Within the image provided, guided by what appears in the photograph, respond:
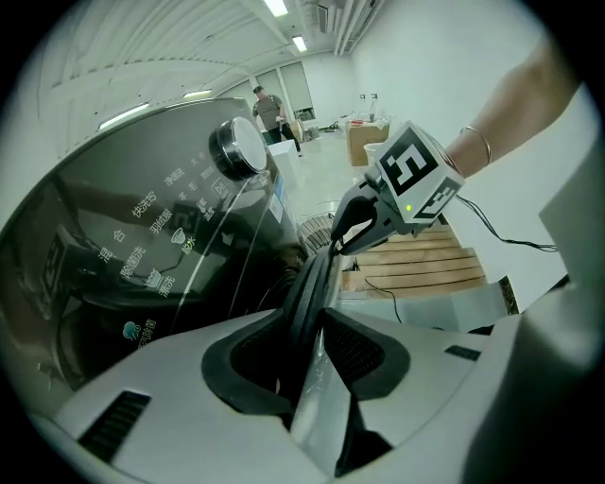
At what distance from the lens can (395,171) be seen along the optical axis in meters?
0.13

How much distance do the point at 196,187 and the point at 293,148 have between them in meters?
2.61

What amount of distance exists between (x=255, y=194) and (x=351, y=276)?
86.0cm

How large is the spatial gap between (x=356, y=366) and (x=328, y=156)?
3.57 metres

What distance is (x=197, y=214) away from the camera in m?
0.09

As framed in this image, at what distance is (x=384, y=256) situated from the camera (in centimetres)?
101.9

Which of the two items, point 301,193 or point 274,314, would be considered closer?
point 274,314

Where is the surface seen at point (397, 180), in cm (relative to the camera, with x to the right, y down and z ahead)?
(10.4, -6.5, 13.4)

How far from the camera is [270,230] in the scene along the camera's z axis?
7.42 inches

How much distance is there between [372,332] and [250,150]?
0.18 meters

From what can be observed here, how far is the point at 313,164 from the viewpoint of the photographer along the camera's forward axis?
2.86 metres

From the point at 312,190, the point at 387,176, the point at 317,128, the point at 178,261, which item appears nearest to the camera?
the point at 178,261

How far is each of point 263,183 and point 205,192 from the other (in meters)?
0.10

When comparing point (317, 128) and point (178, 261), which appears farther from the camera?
point (317, 128)

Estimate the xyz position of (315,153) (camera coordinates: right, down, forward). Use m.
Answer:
(0.322, -2.176, 3.299)

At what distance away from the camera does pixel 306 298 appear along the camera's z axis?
123mm

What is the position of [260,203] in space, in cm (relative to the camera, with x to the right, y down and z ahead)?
(-5.2, -4.4, 17.1)

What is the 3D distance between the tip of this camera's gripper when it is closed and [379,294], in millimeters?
887

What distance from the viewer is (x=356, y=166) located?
7.906 feet

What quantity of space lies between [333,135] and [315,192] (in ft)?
11.81

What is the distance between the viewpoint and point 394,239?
3.616 feet

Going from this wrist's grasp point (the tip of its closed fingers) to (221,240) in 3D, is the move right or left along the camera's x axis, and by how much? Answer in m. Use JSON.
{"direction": "left", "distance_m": 0.073}

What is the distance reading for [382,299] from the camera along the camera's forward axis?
75.8cm

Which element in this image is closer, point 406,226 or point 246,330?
point 246,330

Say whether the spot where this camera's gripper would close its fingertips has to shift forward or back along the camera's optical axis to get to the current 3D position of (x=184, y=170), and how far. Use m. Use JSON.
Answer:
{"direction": "back", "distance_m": 0.034}

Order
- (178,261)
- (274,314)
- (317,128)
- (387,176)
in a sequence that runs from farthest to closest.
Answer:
(317,128)
(387,176)
(274,314)
(178,261)

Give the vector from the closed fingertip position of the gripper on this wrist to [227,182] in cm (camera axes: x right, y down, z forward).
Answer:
(-7.7, -10.5, 0.8)
